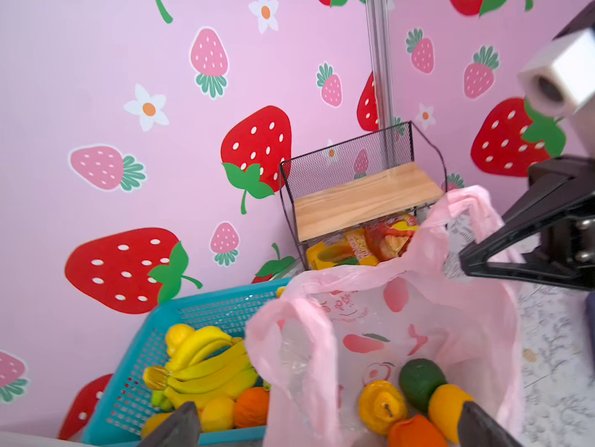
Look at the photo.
Operator: Would the yellow pear be narrow enough for fingers opened to 11 cm? Yes or no?
Robot: yes
Operator: Hey, how would you shift the yellow pear at x=383, y=407 so it ends up where the dark green round fruit at x=420, y=380 is? Use the camera's left/right, up/down and forward/back. [centimetres]
Robot: right: 5.8 cm, up: 2.5 cm, forward: 2.1 cm
